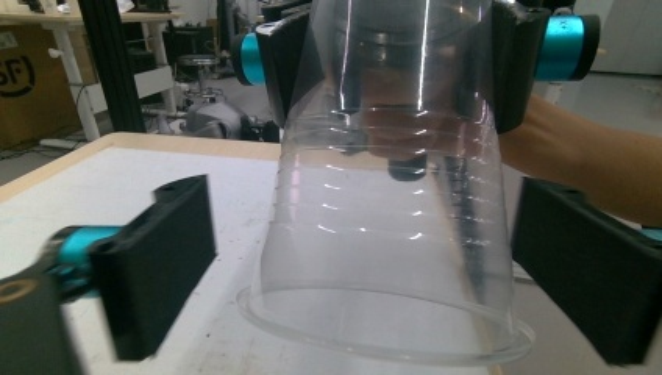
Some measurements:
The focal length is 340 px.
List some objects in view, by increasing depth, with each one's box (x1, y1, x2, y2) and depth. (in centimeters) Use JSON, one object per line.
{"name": "cardboard box", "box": [69, 28, 98, 84], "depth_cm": 173.1}
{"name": "cardboard box", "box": [0, 25, 81, 148], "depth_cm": 193.5}
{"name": "stool", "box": [178, 55, 220, 100], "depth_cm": 266.7}

